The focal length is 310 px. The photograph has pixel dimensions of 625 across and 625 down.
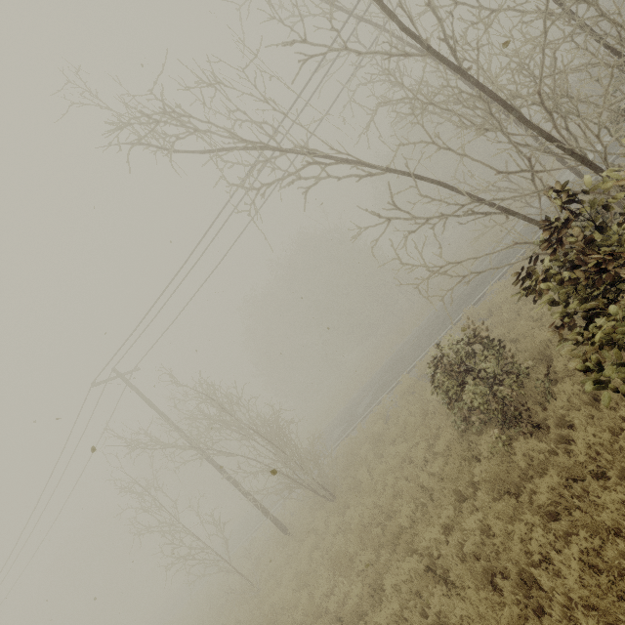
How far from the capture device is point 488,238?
24812mm

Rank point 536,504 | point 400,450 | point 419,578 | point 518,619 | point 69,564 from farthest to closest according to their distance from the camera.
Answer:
point 69,564 → point 400,450 → point 419,578 → point 536,504 → point 518,619

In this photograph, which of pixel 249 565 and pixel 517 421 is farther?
pixel 249 565

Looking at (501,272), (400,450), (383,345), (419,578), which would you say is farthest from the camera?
(383,345)

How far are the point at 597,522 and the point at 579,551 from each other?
471 millimetres

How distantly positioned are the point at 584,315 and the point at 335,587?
9.92 meters

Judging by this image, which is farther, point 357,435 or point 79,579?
point 79,579

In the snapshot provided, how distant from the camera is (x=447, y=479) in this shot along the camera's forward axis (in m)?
7.77

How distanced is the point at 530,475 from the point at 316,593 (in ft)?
23.4

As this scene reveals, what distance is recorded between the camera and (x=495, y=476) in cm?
624

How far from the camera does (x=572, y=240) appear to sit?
4.28m

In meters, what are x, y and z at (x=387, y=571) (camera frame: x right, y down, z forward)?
(1.81, 6.27, 7.56)

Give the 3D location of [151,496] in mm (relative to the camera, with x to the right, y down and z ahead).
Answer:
(-7185, 8233, 13977)

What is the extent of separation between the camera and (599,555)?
13.9 ft

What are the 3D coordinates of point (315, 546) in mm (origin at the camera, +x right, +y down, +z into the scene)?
(130, 8864, 11844)

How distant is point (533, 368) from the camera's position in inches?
313

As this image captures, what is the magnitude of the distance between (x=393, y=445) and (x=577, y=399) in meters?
7.68

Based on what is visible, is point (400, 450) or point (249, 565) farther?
point (249, 565)

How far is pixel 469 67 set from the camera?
16.6 ft

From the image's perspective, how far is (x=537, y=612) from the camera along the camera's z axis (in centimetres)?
449

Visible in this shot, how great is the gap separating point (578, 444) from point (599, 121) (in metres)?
4.88

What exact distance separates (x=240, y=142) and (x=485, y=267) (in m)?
17.6
